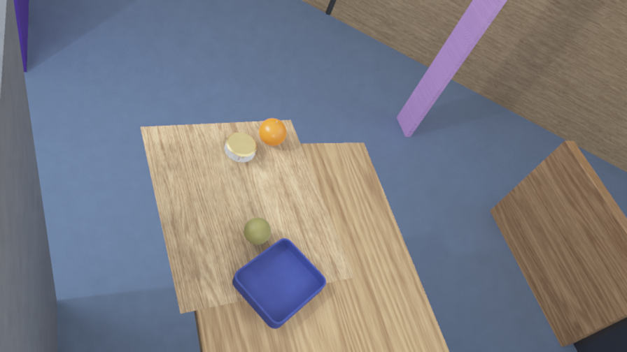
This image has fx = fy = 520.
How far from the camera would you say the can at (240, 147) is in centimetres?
140
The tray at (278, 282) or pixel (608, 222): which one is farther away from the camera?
pixel (608, 222)
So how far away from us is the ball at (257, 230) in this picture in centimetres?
123
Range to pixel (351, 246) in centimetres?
137
